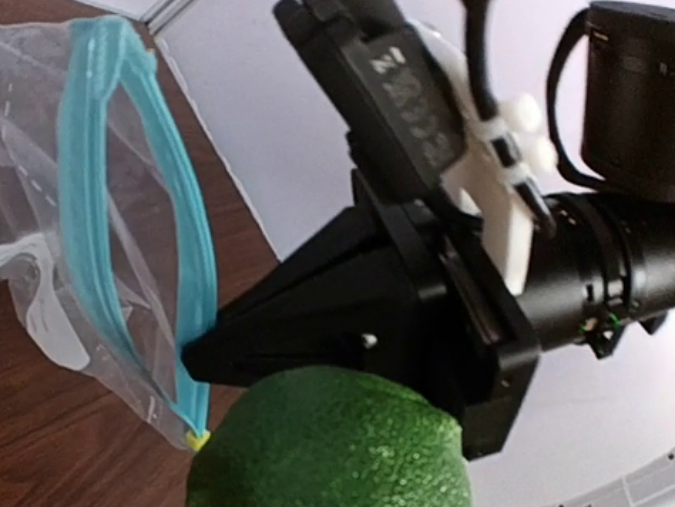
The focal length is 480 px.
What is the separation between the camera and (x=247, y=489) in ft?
0.231

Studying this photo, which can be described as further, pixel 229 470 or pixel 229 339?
pixel 229 339

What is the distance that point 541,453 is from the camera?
571mm

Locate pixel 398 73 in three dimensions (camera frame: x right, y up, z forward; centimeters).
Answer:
(1.2, 3.7, 9.3)

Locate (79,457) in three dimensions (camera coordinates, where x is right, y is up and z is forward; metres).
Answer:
(-0.144, -0.112, 0.223)

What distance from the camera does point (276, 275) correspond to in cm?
15.6

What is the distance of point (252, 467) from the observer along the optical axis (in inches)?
2.87

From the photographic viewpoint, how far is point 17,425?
20.1 centimetres

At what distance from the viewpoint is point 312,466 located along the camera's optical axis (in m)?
0.073

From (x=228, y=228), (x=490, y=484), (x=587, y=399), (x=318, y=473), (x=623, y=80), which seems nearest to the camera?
(x=318, y=473)

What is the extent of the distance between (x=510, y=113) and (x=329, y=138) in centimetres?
49.5

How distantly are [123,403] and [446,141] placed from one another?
0.852 feet

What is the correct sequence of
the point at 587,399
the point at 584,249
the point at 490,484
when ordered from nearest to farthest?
the point at 584,249
the point at 587,399
the point at 490,484

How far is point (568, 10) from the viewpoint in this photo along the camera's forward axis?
484 mm

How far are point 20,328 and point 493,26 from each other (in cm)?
55.9

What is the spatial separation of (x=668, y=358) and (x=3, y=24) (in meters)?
0.822

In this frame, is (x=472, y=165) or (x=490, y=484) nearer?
(x=472, y=165)

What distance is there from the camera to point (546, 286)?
0.145 m

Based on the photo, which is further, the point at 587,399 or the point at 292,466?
the point at 587,399

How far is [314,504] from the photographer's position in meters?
0.068

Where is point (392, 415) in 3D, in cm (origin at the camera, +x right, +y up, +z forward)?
(1.0, -2.9, 8.2)

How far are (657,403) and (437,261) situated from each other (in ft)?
1.904

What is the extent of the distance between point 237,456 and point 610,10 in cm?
16.2
